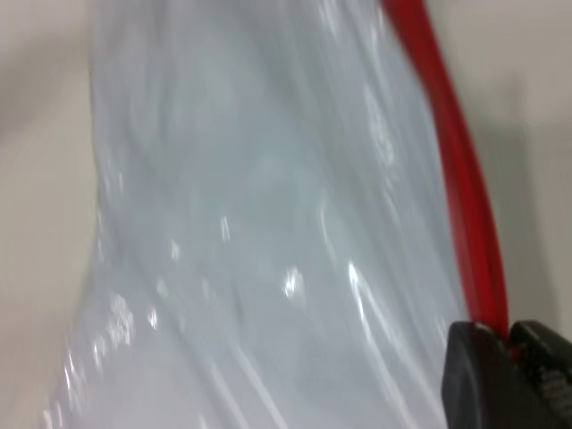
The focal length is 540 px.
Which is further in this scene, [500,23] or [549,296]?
[500,23]

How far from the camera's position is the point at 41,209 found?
0.36 m

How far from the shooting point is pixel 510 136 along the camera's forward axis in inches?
8.77

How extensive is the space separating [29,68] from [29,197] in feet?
0.48

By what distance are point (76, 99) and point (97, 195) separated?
0.10 metres

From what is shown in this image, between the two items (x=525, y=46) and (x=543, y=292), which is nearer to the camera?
(x=543, y=292)

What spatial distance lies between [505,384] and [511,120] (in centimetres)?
15.4

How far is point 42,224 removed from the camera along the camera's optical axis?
350 millimetres

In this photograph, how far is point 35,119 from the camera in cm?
41.4

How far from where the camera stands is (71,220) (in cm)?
33.9

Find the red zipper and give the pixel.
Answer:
(456, 161)

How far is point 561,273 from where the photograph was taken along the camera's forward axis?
0.620 feet

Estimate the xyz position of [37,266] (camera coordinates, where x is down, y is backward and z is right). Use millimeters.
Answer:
(29, -335, -149)

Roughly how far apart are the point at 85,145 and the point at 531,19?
274mm

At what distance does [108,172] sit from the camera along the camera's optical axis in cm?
33.7

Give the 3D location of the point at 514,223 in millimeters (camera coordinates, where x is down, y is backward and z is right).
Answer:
(2, -206, 88)

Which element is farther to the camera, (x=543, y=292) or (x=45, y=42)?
(x=45, y=42)

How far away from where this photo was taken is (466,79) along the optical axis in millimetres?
245
